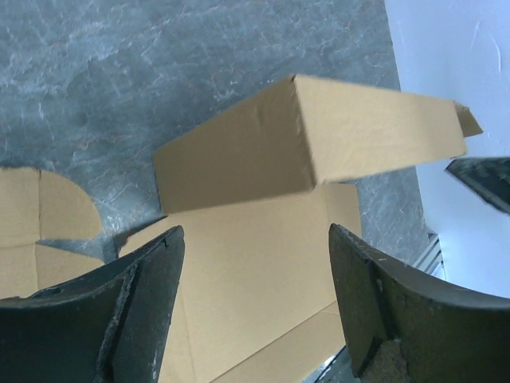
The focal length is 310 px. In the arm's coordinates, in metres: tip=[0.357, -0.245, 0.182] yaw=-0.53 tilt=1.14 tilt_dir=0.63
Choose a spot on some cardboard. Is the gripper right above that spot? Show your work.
Cardboard: at (43, 207)
Where the gripper would land: (132, 231)
Gap right in the image: about -0.070 m
Gap up in the image: about 0.018 m
Image right, in the arm's axes = (cos(yaw), sin(yaw)) = (cos(-0.53), sin(-0.53)) = (0.863, -0.506)
Image up, in the arm's axes = (-sin(yaw), cos(yaw)) = (0.506, 0.863)
Move = gap right * image right + gap up * image up = -0.070 * (0.863, -0.506) + 0.018 * (0.506, 0.863) = (-0.051, 0.051) m
New position = tip + move = (0.357, -0.245) + (-0.051, 0.051) = (0.306, -0.194) m
Length of the move = sqrt((-0.051)^2 + 0.051^2) = 0.072 m
Lined up (within 0.02 m)? 0.072 >= 0.02, so no
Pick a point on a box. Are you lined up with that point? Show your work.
Box: at (249, 185)
Where the gripper would land: (132, 231)
Gap right in the image: about 0.025 m
Gap up in the image: about 0.029 m
Image right, in the arm's axes = (cos(yaw), sin(yaw)) = (cos(-0.53), sin(-0.53)) = (0.863, -0.506)
Image up, in the arm's axes = (-sin(yaw), cos(yaw)) = (0.506, 0.863)
Move = gap right * image right + gap up * image up = 0.025 * (0.863, -0.506) + 0.029 * (0.506, 0.863) = (0.036, 0.012) m
New position = tip + move = (0.357, -0.245) + (0.036, 0.012) = (0.393, -0.233) m
Length of the move = sqrt(0.036^2 + 0.012^2) = 0.038 m
Lined up (within 0.02 m)? 0.038 >= 0.02, so no
